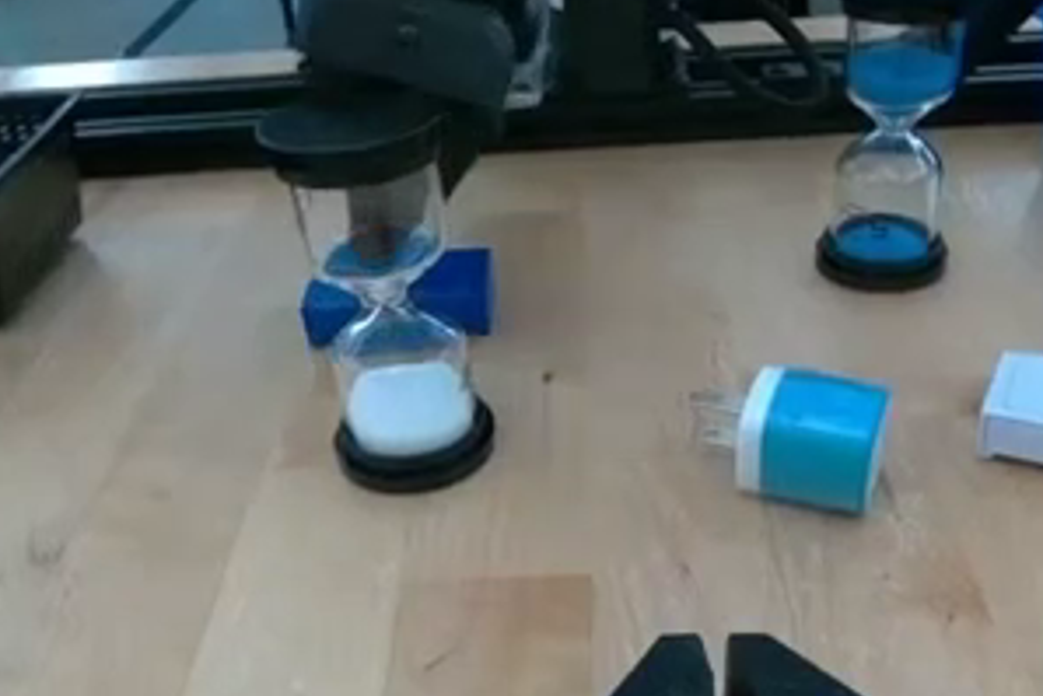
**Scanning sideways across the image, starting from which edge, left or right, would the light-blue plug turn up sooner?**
Right

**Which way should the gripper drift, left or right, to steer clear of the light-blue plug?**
Left

